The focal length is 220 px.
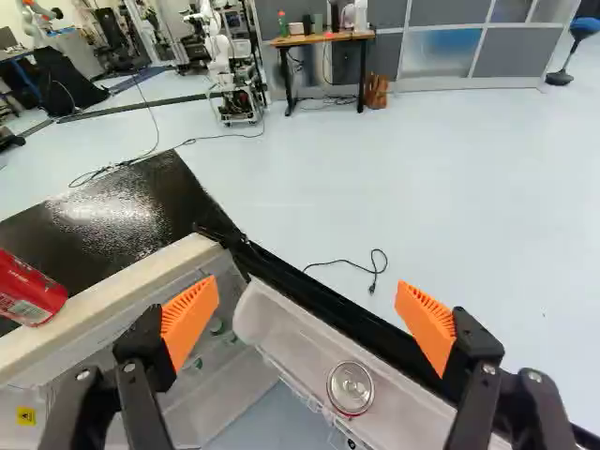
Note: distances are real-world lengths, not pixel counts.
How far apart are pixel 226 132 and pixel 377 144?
172.0 centimetres

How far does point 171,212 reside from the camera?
397 millimetres

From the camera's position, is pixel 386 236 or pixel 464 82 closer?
pixel 386 236

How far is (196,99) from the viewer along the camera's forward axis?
3564mm

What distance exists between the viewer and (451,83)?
2.745m

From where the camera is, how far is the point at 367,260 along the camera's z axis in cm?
124.6

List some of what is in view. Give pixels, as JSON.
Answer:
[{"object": "barcode", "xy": [27, 311]}, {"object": "red can", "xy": [38, 281]}, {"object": "yellow label", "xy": [25, 414]}]

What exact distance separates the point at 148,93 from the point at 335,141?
4.118 m

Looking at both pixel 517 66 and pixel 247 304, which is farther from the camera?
pixel 517 66

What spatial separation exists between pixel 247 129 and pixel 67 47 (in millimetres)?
5890

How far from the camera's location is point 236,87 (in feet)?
7.997

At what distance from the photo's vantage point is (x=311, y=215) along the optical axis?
1532 mm

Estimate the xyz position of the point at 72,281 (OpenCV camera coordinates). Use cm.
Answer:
(-34.0, 6.5, 31.6)

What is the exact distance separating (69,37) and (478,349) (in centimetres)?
848.1

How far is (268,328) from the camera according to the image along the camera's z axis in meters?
0.377

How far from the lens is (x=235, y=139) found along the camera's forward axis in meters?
2.466

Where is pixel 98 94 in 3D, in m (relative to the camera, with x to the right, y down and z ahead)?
(-3.891, -2.646, 4.020)

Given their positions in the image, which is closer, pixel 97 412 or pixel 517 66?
pixel 97 412
